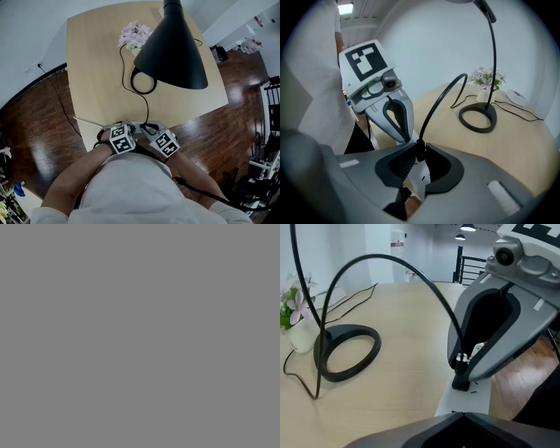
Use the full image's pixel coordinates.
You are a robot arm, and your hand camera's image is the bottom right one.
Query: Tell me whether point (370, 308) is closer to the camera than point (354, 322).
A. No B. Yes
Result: A. No
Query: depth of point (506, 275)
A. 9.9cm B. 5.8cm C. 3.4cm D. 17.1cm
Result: A. 9.9cm
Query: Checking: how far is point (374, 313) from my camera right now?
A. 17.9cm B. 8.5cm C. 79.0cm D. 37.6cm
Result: D. 37.6cm
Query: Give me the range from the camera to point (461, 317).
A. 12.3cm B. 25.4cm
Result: A. 12.3cm
